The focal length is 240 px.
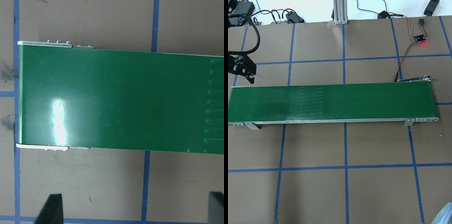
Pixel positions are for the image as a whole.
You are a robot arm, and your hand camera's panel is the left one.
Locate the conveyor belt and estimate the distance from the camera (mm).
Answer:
(59, 120), 365 mm

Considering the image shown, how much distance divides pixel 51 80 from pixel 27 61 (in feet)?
0.145

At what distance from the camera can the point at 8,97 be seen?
0.433 m

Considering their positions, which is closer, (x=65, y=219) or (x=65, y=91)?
(x=65, y=91)

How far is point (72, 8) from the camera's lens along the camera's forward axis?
0.414m

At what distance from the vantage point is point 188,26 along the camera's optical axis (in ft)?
1.358

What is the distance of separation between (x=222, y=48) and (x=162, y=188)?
0.276 metres

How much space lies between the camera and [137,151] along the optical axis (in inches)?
17.35

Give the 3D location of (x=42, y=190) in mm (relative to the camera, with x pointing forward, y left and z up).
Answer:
(452, 130, -147)

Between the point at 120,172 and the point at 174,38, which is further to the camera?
the point at 120,172

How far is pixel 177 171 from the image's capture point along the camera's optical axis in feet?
1.455

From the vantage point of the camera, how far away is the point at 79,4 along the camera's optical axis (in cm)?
41.3

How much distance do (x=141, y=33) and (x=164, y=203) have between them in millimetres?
317

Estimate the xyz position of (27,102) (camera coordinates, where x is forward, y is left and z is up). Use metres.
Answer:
(0.362, 0.127, 0.014)

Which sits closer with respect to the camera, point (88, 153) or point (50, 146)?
point (50, 146)

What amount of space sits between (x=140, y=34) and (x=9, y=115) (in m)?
0.277

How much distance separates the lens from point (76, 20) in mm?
416

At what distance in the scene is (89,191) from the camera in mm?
451
